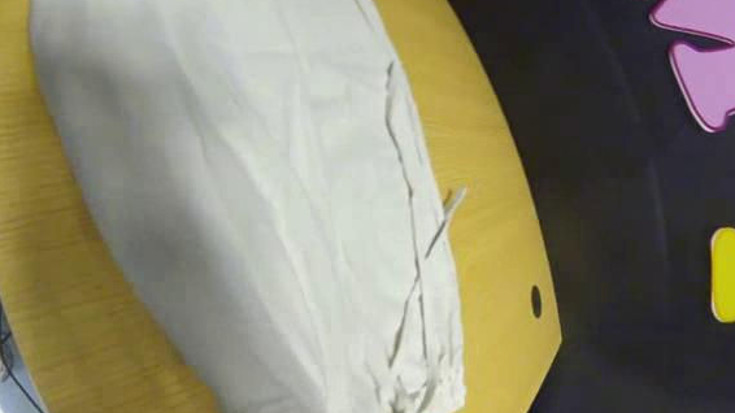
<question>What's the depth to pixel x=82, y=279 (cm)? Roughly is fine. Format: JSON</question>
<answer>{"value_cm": 14}</answer>
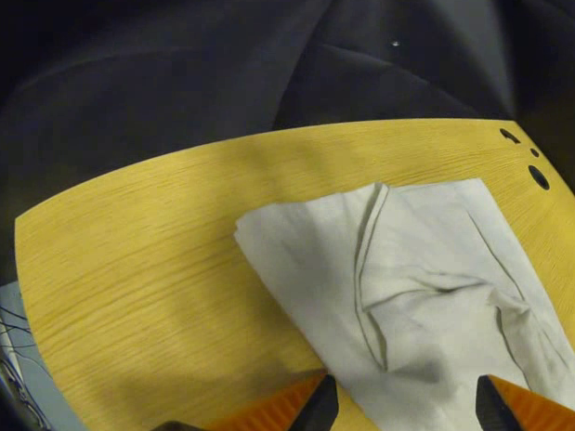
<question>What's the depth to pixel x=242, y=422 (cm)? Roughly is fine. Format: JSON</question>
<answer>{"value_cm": 8}</answer>
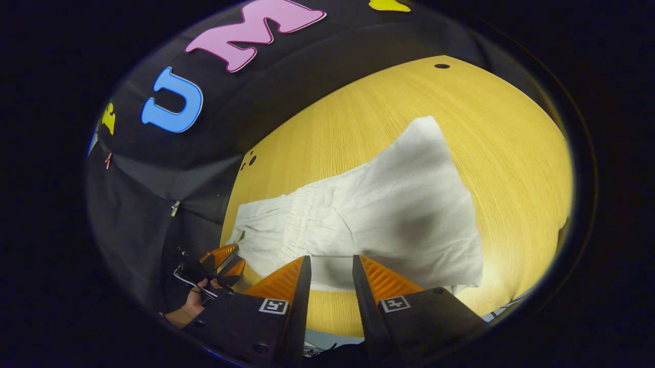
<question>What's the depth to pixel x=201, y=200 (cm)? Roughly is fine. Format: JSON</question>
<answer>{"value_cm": 75}</answer>
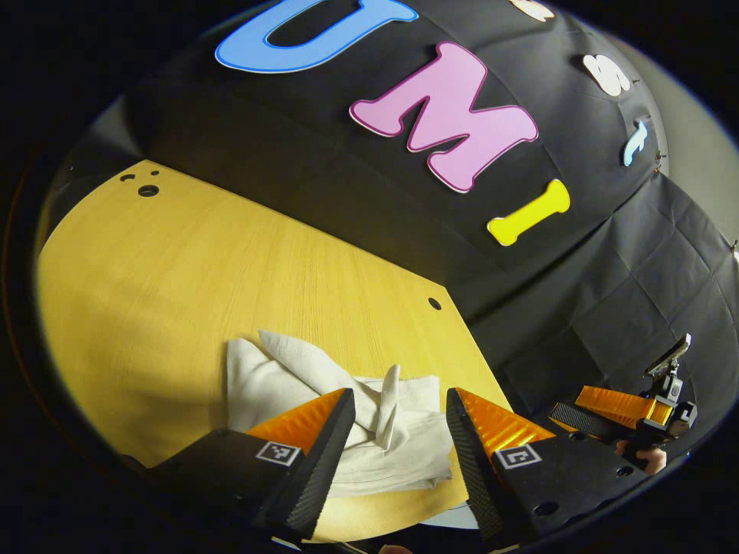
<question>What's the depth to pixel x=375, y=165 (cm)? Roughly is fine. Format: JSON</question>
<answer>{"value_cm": 46}</answer>
